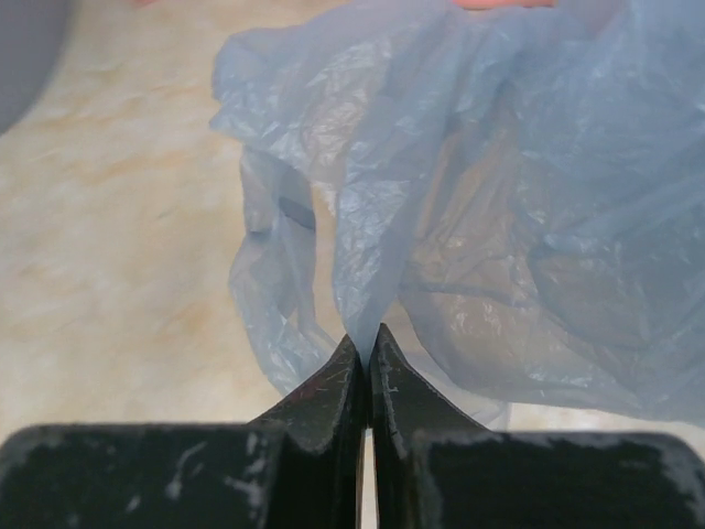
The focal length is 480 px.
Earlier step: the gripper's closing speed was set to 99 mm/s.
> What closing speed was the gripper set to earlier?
99 mm/s
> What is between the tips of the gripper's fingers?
Part of the thin plastic bag.
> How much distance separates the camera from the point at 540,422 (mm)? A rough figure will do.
218
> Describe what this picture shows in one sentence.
A black two-fingered gripper pinches a crumpled, see-through pale-blue plastic bag above a cream surface with tan mottling.
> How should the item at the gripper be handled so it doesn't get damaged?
Gently, without pulling hard, so it doesn't tear.
